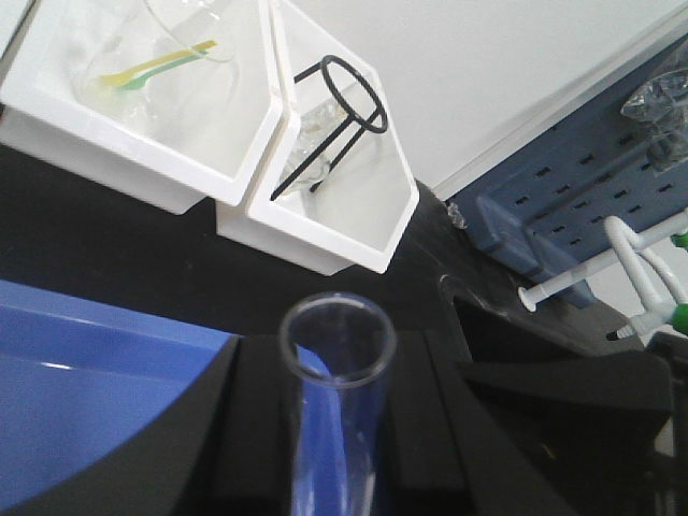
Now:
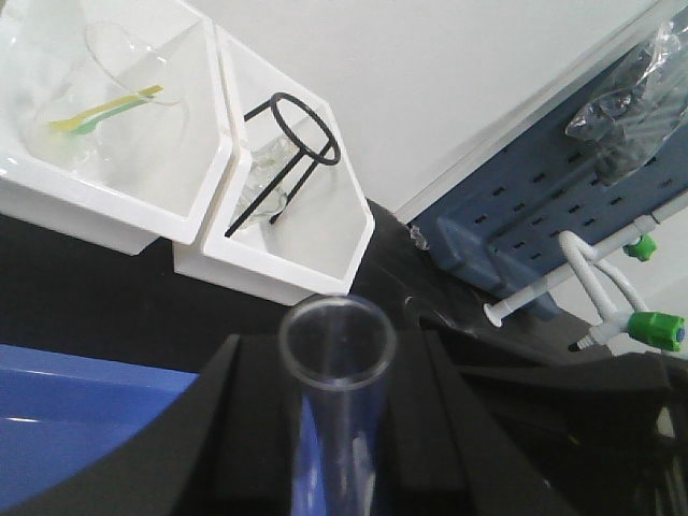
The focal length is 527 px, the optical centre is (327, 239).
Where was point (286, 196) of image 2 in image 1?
[329, 164]
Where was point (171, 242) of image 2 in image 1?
[215, 203]
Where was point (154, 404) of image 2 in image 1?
[196, 362]
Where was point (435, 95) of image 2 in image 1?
[486, 67]
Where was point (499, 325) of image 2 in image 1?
[533, 309]
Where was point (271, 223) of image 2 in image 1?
[311, 191]
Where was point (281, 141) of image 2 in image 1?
[328, 106]
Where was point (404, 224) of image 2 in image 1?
[442, 200]
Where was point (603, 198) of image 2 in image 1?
[653, 184]
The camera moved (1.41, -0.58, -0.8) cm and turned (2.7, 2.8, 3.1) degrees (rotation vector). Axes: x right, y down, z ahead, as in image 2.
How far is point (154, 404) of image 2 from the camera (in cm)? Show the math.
In image 1: (196, 362)
Lens distortion: small
Without the rotation = (196, 362) rotated by (-2.7, -2.8, -3.1) degrees = (174, 398)
Shift in x = 174 - 154 = 20 px
Pixels from centre = 174 - 327 = -153 px
Depth = (focal length · move right - pixels from centre · move ahead) / shift = (527 · 1.41 - (-153) · (-0.8)) / 20 = (743.07 - 122.4) / 20 = 620.67 / 20 = 31.0 cm
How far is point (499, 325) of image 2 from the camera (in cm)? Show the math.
In image 1: (533, 309)
Lens distortion: small
Without the rotation = (533, 309) rotated by (-2.7, -2.8, -3.1) degrees = (509, 322)
Shift in x = 509 - 499 = 10 px
Pixels from centre = 509 - 327 = 182 px
Depth = (focal length · move right - pixels from centre · move ahead) / shift = (527 · 1.41 - 182 · (-0.8)) / 10 = (743.07 - (-145.6)) / 10 = 888.67 / 10 = 88.9 cm
